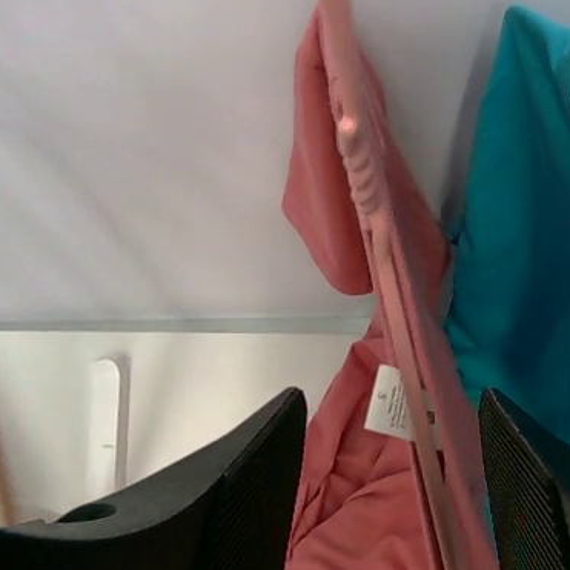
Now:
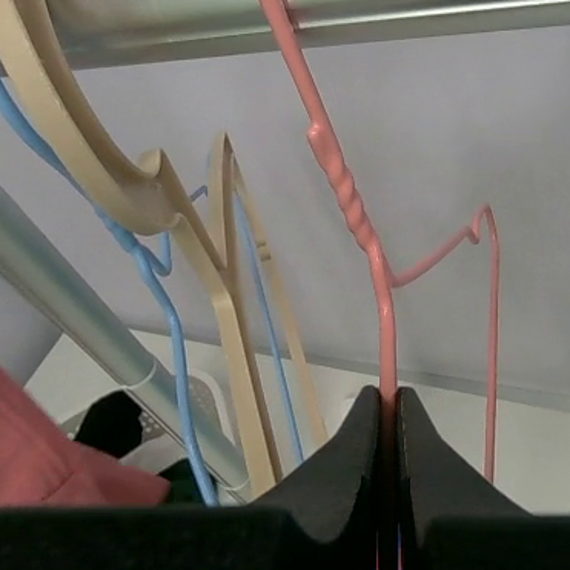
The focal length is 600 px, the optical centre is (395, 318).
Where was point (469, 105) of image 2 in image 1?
[102, 19]
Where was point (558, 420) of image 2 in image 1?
[319, 343]
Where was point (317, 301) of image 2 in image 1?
[30, 264]
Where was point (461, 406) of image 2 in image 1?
[222, 347]
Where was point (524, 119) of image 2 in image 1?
[170, 32]
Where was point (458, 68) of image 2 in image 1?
out of view
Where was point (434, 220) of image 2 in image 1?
[120, 157]
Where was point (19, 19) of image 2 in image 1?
out of view
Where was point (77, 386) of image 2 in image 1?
out of view
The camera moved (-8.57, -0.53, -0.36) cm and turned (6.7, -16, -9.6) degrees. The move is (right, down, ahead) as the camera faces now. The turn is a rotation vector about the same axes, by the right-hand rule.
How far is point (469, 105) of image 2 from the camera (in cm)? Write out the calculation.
In image 1: (102, 19)
Lens distortion: small
With the camera's turn undone = (102, 19) rotated by (-6.7, 16, 9.6) degrees = (338, 95)
Disparity in x = 338 - 469 = -131 px
Pixels from centre = 338 - 395 = -57 px
Depth = (focal length * move right - pixels from centre * move ahead) / disparity = (600 * (-8.57) - (-57) * (-0.36)) / (-131) = (-5142 - 20.52) / (-131) = -5162.52 / (-131) = 39.4 cm
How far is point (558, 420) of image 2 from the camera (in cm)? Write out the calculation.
In image 1: (319, 343)
Lens distortion: small
With the camera's turn undone = (319, 343) rotated by (-6.7, 16, 9.6) degrees = (478, 415)
Disparity in x = 478 - 558 = -80 px
Pixels from centre = 478 - 395 = 83 px
Depth = (focal length * move right - pixels from centre * move ahead) / disparity = (600 * (-8.57) - 83 * (-0.36)) / (-80) = (-5142 - (-29.88)) / (-80) = -5112.12 / (-80) = 63.9 cm
